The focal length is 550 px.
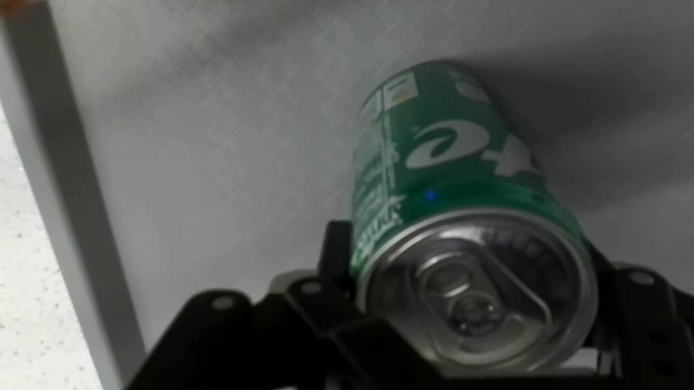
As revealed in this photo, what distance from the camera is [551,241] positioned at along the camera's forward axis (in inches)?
4.76

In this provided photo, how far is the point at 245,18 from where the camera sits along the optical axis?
0.648 ft

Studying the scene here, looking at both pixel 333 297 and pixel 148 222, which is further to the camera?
pixel 148 222

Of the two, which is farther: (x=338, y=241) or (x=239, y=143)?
(x=239, y=143)

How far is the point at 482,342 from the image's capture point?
0.134m

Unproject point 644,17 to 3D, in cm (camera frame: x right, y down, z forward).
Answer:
(10.3, -6.1, 19.0)

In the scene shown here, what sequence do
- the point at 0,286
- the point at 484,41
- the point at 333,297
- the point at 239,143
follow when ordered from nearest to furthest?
1. the point at 333,297
2. the point at 484,41
3. the point at 239,143
4. the point at 0,286

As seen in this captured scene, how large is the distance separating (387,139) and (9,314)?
0.781 feet

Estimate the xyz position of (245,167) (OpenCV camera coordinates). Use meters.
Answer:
(-0.042, -0.012, 0.229)

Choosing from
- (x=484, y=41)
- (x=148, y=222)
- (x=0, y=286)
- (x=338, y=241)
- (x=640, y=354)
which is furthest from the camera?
(x=0, y=286)

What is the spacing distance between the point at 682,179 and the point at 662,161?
0.042 feet

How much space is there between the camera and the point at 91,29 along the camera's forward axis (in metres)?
0.203

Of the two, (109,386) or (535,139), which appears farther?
(109,386)

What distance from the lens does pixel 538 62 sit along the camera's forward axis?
200mm

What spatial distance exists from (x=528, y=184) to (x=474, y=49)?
3.46 inches

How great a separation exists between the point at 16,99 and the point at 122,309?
11.3 centimetres

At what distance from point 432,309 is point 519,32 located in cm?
11.4

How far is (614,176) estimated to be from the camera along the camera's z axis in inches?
8.74

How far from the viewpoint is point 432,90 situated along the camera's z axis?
0.172 meters

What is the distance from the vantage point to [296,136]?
0.723ft

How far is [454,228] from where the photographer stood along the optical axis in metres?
0.122

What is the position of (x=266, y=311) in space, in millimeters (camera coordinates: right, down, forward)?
(-18, 26, 123)

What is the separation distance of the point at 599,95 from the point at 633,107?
14 millimetres
